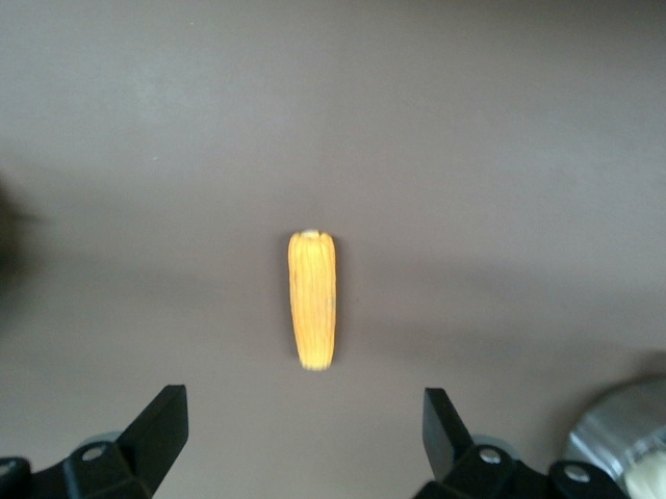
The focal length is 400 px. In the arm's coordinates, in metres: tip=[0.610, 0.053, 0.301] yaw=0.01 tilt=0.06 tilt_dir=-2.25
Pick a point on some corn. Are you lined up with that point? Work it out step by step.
Corn: at (310, 255)
Spot straight below the gripper: (332, 266)
Offset right in the picture ≈ -0.022 m
Offset up in the picture ≈ 0.013 m
Picture right, in the arm's axes = (cos(yaw), sin(yaw)) = (cos(0.01), sin(0.01)) = (1.000, 0.010)
Picture up, in the arm's axes = (-sin(yaw), cos(yaw)) = (-0.010, 1.000)
Move = offset right × picture right + offset up × picture up = -0.022 × (1.000, 0.010) + 0.013 × (-0.010, 1.000) = (-0.022, 0.013) m
New position = tip + move = (0.610, 0.053) + (-0.022, 0.013) = (0.588, 0.066) m
Distance to move = √((-0.022)² + 0.013²) = 0.026 m
Lined up (within 0.02 m)? 0.026 ≥ 0.02, so no
